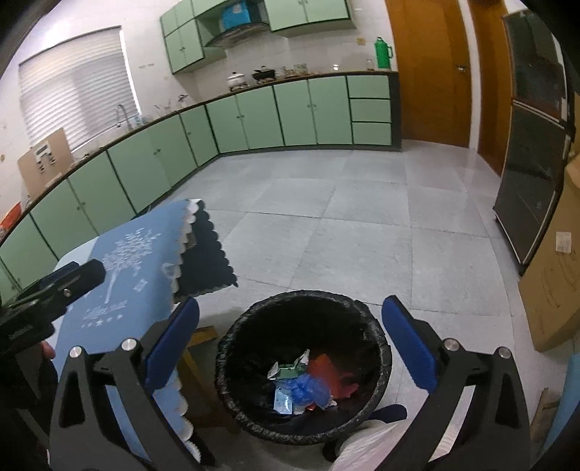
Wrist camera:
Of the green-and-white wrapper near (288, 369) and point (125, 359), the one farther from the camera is the green-and-white wrapper near (288, 369).
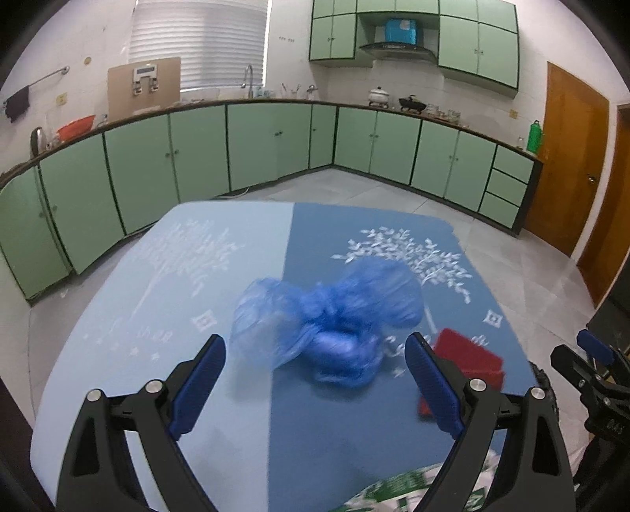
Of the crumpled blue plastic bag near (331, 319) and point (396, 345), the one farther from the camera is point (396, 345).
